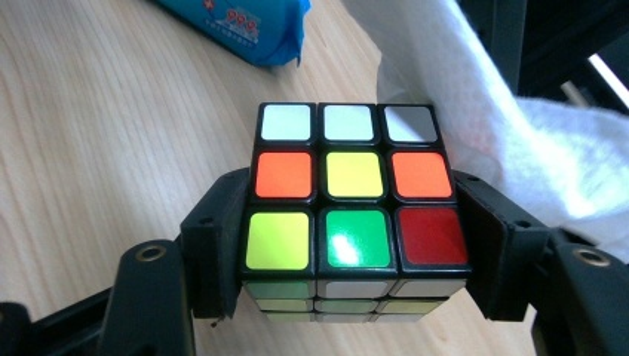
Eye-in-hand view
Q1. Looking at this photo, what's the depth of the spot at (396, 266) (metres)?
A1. 0.067

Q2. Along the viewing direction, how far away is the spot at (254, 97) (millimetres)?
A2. 233

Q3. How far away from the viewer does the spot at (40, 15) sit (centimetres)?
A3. 15.9

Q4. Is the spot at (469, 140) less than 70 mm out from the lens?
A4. no

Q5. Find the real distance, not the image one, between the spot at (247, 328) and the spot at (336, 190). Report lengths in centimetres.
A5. 10.6

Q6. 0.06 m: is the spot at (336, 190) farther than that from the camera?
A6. yes

